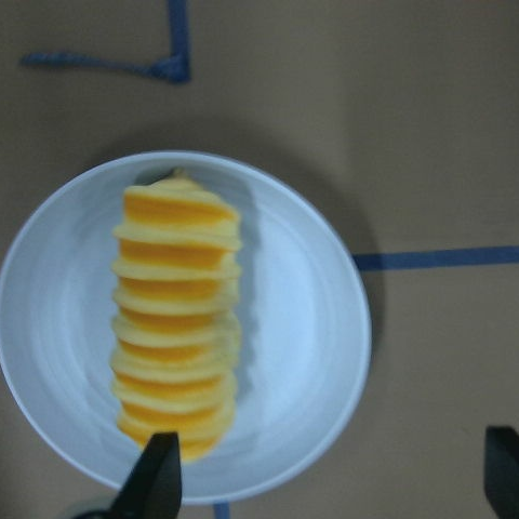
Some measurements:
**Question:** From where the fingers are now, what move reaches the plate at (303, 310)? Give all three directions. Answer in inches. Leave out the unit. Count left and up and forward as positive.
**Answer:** (+0.2, +0.6, +5.0)

